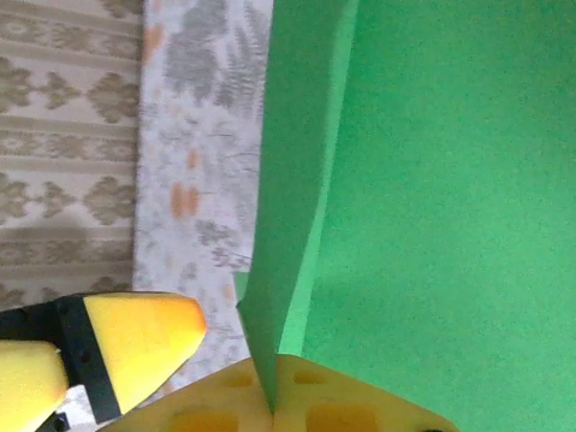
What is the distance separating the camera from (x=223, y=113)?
1.257 feet

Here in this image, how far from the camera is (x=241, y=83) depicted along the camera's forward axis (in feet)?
1.168

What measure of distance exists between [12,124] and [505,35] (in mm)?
588

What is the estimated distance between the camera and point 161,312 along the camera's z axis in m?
0.211

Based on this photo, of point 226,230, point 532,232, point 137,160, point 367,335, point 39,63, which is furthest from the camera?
point 137,160

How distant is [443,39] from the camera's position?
0.538 ft

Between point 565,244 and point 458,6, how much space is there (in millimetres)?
87

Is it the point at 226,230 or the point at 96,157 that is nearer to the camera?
the point at 226,230

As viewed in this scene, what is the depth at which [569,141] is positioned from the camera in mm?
153

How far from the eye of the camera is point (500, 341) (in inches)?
6.43

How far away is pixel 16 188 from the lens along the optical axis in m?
0.579

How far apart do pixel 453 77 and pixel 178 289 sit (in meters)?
0.367

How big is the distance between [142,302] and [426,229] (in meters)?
0.128

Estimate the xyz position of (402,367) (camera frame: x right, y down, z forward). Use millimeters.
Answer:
(42, 55, 175)

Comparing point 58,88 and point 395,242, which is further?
point 58,88

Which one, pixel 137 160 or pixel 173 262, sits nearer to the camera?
pixel 173 262

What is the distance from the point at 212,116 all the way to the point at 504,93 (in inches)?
11.06

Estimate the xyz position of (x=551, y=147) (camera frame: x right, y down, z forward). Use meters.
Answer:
(0.085, -0.022, 0.155)

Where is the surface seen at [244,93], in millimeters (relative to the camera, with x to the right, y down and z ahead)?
(-33, -93, 351)

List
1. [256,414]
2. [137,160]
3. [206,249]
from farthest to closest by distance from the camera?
[137,160], [206,249], [256,414]

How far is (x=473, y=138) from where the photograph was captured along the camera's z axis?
6.42 inches

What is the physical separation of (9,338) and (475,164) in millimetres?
201

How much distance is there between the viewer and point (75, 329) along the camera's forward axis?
0.221 m
